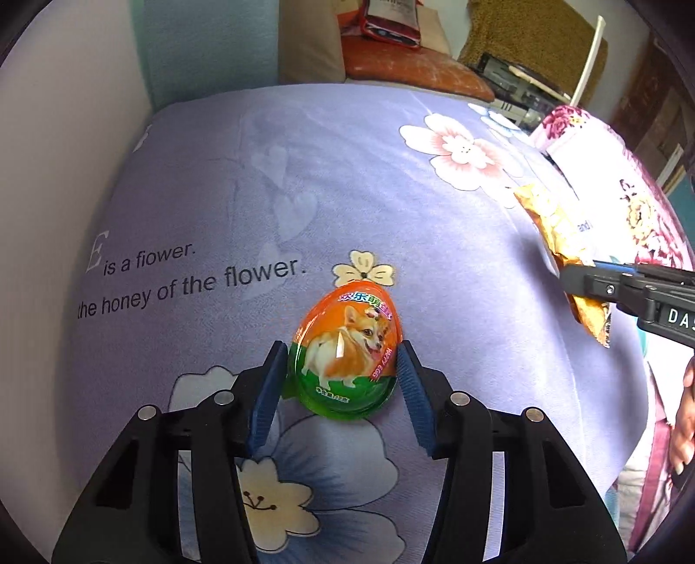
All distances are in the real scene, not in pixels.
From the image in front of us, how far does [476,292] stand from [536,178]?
0.812ft

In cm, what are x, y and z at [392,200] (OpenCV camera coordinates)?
(4.3, -6.7, 20.8)

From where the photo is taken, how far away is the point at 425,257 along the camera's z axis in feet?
0.608

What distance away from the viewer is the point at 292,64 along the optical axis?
60.9cm

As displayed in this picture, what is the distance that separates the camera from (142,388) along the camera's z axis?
0.400ft

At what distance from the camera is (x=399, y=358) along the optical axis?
11.2 cm

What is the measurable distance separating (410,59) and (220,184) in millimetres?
978

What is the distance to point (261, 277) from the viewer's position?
0.165 metres

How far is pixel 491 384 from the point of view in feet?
0.475

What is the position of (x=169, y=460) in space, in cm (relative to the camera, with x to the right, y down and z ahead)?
(-5.2, 5.4, 5.5)

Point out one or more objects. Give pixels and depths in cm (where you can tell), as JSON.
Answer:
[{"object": "wrapper", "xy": [560, 234], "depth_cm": 12.4}, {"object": "red packet", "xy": [391, 21]}, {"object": "lilac floral cloth", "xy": [260, 173], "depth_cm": 20.9}, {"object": "orange cushion", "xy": [413, 70], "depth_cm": 68.6}]

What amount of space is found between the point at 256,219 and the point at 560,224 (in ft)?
0.696

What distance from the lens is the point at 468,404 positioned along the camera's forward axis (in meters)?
0.071

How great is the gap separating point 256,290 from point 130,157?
0.250 metres

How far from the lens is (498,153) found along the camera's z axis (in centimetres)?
27.9

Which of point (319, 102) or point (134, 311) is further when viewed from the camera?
point (319, 102)

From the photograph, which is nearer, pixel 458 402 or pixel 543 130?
pixel 458 402

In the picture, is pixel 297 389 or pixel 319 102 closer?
pixel 297 389
